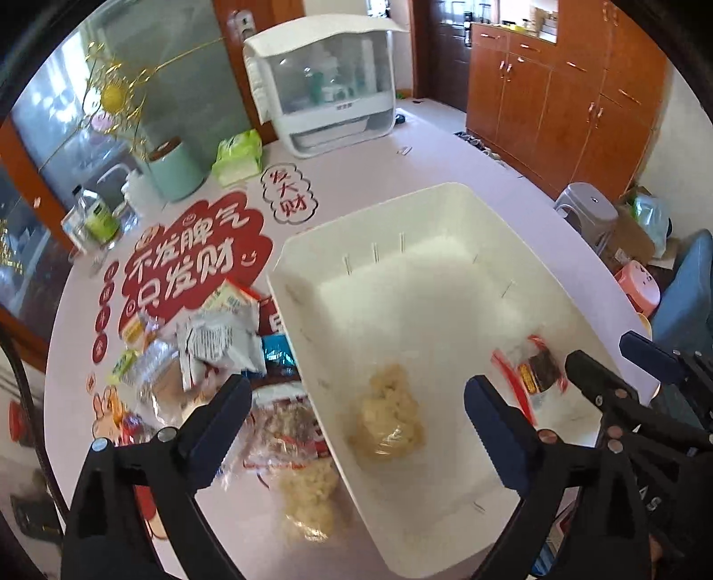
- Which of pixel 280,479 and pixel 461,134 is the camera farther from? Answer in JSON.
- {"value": "pixel 461,134"}
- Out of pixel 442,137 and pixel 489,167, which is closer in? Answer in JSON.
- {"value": "pixel 489,167"}
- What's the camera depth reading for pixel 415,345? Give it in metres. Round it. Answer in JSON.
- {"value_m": 0.28}
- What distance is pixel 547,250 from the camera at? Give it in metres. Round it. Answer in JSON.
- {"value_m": 0.33}
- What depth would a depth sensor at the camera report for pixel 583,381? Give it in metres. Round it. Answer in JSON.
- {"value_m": 0.10}
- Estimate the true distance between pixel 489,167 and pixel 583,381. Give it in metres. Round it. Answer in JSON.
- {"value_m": 0.48}
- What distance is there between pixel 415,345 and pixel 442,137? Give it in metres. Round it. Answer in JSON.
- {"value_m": 0.50}
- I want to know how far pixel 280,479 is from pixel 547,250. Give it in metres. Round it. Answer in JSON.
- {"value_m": 0.45}
